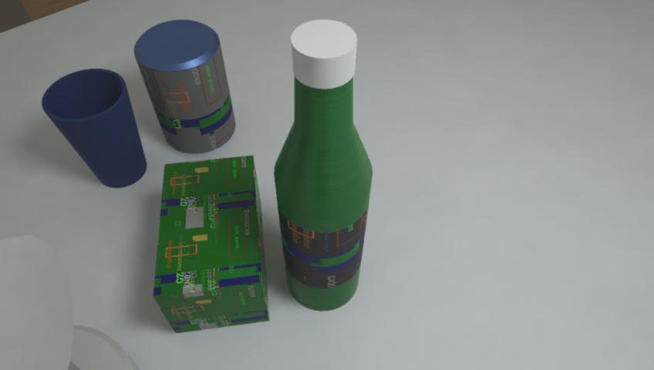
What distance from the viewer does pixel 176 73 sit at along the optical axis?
400mm

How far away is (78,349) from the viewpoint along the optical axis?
1.061ft

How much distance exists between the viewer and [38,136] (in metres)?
0.49

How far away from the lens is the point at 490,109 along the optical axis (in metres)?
0.53

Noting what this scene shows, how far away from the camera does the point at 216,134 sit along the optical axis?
0.47 metres

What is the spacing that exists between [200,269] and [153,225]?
0.12 metres

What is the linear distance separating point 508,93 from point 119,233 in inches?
17.13

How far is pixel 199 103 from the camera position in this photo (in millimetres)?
431

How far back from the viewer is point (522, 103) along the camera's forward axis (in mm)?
534

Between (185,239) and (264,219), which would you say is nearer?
(185,239)

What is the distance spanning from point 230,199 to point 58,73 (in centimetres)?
33.9

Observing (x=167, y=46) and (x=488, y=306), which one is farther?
(x=167, y=46)

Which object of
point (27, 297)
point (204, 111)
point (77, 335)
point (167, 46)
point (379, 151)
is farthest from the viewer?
point (379, 151)

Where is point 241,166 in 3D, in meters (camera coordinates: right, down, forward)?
(-0.070, -0.015, 0.388)

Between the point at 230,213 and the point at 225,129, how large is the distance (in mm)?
143

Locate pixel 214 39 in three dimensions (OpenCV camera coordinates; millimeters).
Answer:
(-99, -128, 419)

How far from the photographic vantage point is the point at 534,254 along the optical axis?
1.356 feet
